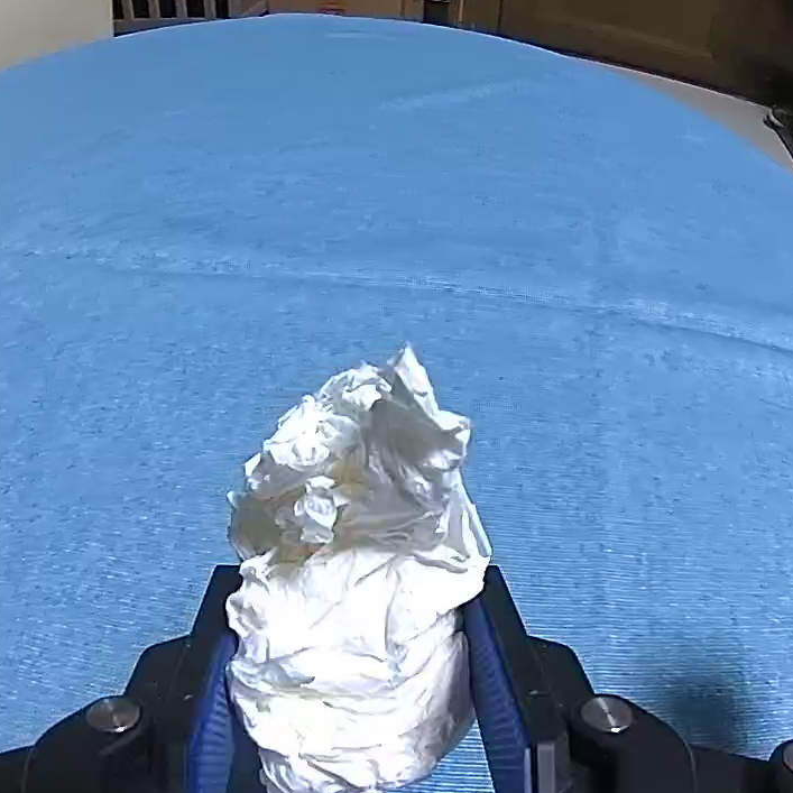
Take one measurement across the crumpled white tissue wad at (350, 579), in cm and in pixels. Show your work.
Physical span ≈ 4.0 cm
Opposite edges: (239, 581), (485, 578)
Span in the image = √((485 − 239)² + (581 − 578)²) = 246 px
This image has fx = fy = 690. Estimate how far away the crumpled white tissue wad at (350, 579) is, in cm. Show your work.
Distance = focal length × physical span ÷ span in the image = 690 × 4.0 ÷ 246 = 11.2 cm
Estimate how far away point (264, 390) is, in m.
0.279
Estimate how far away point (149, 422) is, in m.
0.269
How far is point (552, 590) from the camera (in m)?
0.219
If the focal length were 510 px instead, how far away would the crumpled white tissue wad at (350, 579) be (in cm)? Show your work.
Distance = focal length × physical span ÷ span in the image = 510 × 4.0 ÷ 246 = 8.3 cm
